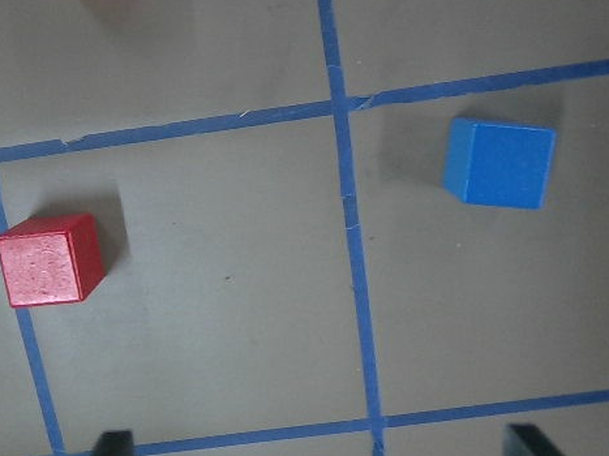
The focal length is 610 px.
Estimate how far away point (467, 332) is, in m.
0.442
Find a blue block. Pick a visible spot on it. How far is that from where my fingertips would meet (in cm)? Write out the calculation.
Where the fingertips would meet: pixel (314, 441), depth: about 16.0 cm
Blue block: pixel (500, 164), depth: about 36.4 cm
Forward = object depth - fingertip depth = 36.4 - 16.0 = 20.4 cm
Right of the fingertips: about 12.6 cm
Down from the fingertips: about -9.3 cm
Distance = sqrt(forward^2 + right^2 + down^2) = sqrt(20.4^2 + 12.6^2 + (-9.3)^2) = 25.7 cm
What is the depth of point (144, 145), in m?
0.414
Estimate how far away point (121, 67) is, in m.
0.402
